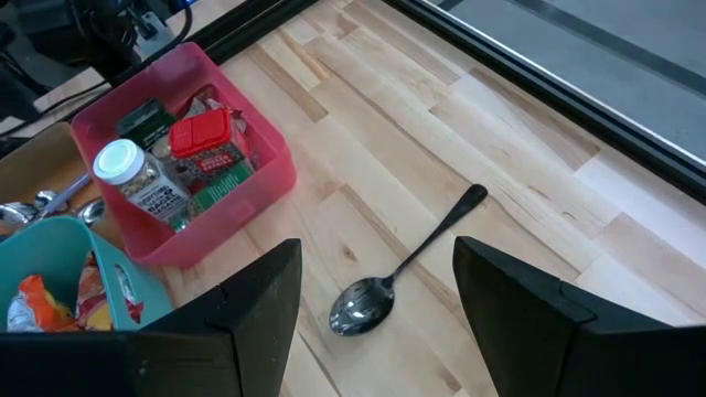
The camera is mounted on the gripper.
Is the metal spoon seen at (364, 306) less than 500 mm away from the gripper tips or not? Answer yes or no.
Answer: Yes
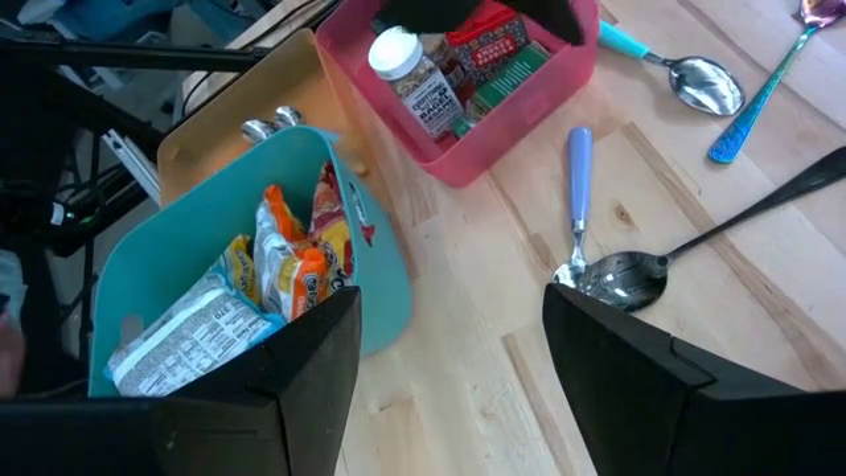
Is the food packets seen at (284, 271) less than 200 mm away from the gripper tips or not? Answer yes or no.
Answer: No
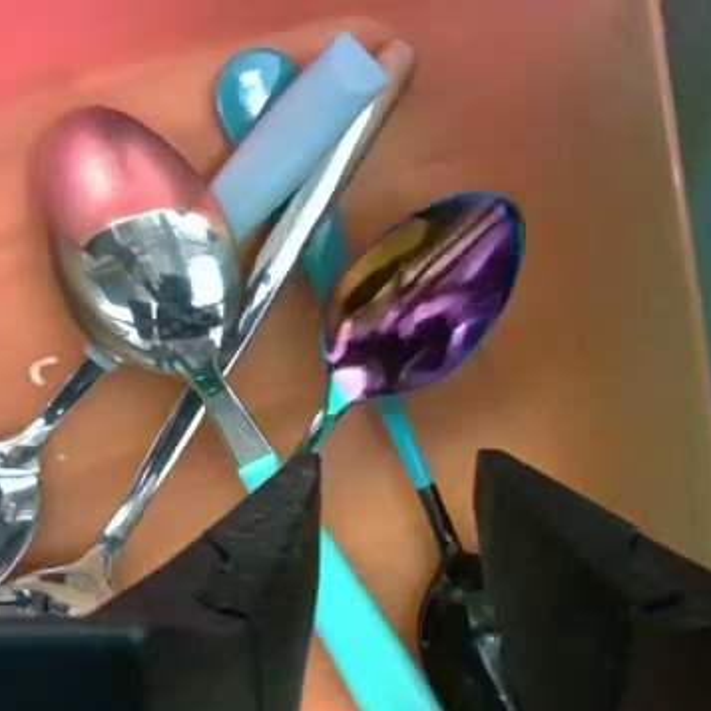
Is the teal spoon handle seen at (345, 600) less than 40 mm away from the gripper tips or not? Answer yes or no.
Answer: No
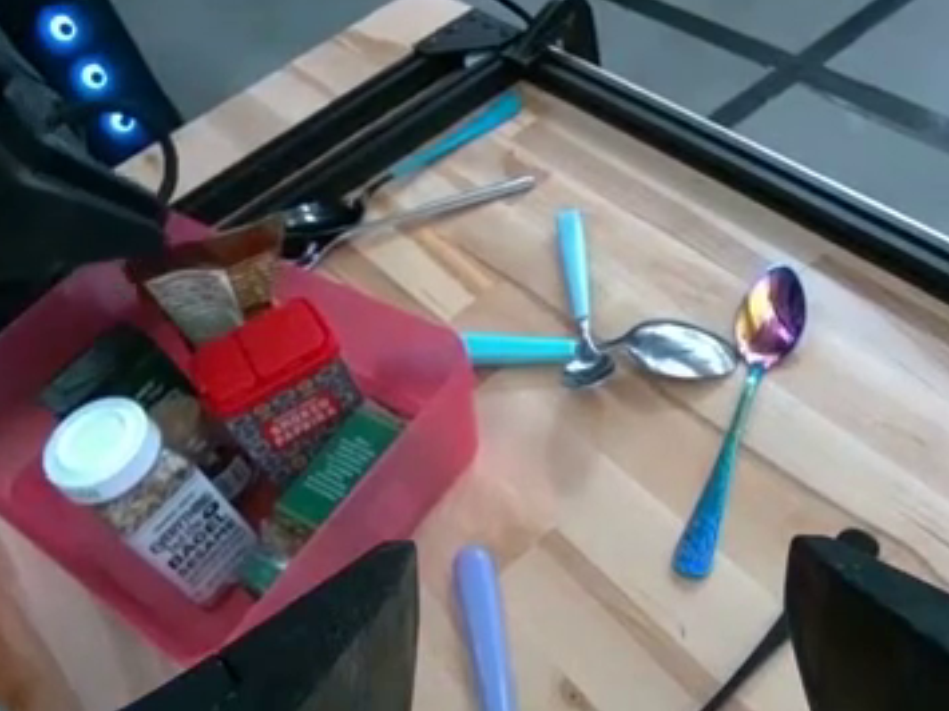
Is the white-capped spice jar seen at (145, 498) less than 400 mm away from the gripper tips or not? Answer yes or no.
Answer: Yes
